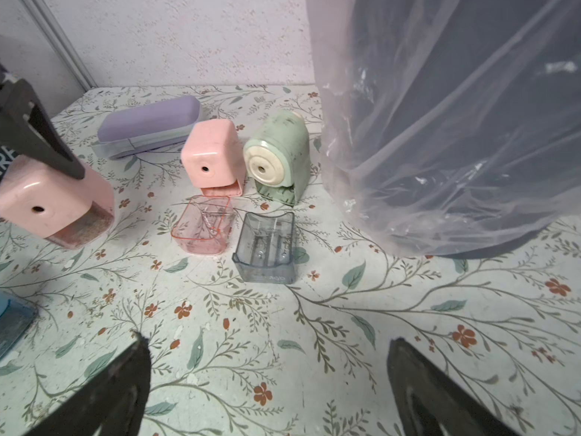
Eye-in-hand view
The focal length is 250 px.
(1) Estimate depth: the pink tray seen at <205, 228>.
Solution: Around 30.3 cm
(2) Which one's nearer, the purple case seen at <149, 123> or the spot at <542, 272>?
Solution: The spot at <542, 272>
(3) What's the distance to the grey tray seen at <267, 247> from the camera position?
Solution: Around 27.7 cm
